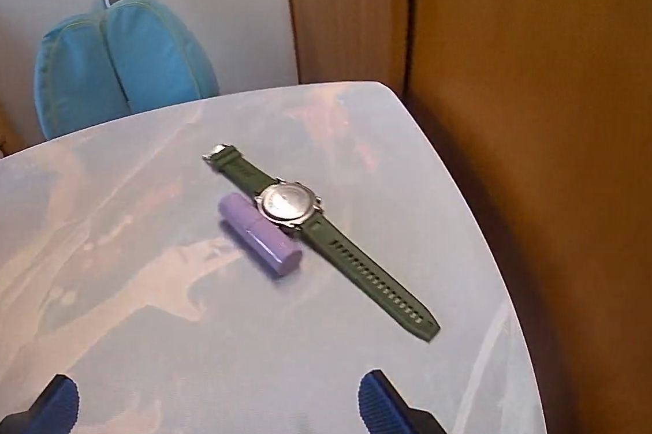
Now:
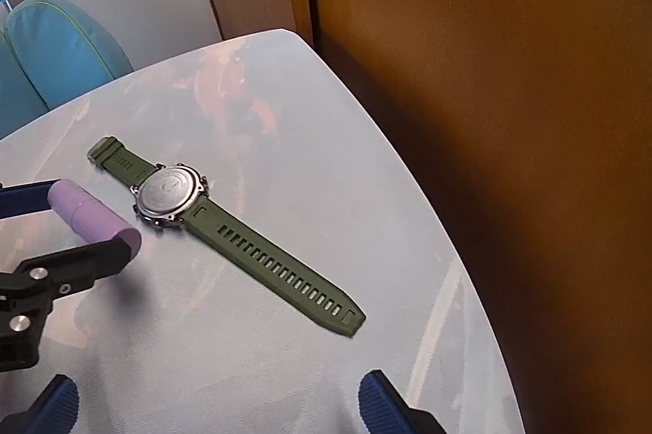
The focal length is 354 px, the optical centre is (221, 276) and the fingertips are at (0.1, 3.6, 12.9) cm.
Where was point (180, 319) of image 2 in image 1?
[292, 310]
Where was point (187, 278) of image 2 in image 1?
[301, 277]
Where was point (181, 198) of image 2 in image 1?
[300, 211]
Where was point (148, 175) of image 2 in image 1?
[268, 185]
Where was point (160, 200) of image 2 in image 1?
[281, 209]
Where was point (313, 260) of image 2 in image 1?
[402, 278]
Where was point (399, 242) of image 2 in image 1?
[468, 274]
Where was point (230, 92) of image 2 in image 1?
[336, 130]
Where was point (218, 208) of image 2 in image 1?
[330, 225]
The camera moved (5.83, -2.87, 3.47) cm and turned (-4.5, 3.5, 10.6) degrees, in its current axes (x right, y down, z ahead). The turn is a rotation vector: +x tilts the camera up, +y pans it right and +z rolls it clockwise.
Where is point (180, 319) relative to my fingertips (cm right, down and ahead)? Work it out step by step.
Same point in image 1: (292, 310)
Lens distortion: small
Without the rotation = (292, 310) rotated by (4.5, -3.5, -10.6) degrees = (272, 271)
Parallax in x = 272 - 180 = 92 px
Pixels from centre = 272 - 221 = 51 px
Depth = (focal length * move right - pixels from centre * move ahead) / parallax = (354 * 5.83 - 51 * 3.47) / 92 = (2063.82 - 176.97) / 92 = 1886.85 / 92 = 20.5 cm
Right of the camera = (x - centre x) * depth / focal length = (180 - 221) * 20.5 / 354 = -2.4 cm
Down from the camera = (y - centre y) * depth / focal length = (319 - 276) * 20.5 / 354 = 2.5 cm
From the fingertips = (right, down, depth) - fingertips = (-2.4, 2.5, 20.5) - (0.1, 3.6, 12.9) = (-2.5, -1.1, 7.6) cm
Between the fingers? no
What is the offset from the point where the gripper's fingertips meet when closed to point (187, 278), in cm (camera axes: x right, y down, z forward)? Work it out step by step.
Same point in image 1: (301, 277)
Lens distortion: small
Without the rotation = (301, 277) rotated by (4.5, -3.5, -10.6) degrees = (275, 237)
Parallax in x = 275 - 187 = 88 px
Pixels from centre = 275 - 221 = 54 px
Depth = (focal length * move right - pixels from centre * move ahead) / parallax = (354 * 5.83 - 54 * 3.47) / 88 = (2063.82 - 187.38) / 88 = 1876.44 / 88 = 21.3 cm
Right of the camera = (x - centre x) * depth / focal length = (187 - 221) * 21.3 / 354 = -2.0 cm
Down from the camera = (y - centre y) * depth / focal length = (278 - 276) * 21.3 / 354 = 0.1 cm
From the fingertips = (right, down, depth) - fingertips = (-2.0, 0.1, 21.3) - (0.1, 3.6, 12.9) = (-2.1, -3.5, 8.4) cm
Between the fingers? no
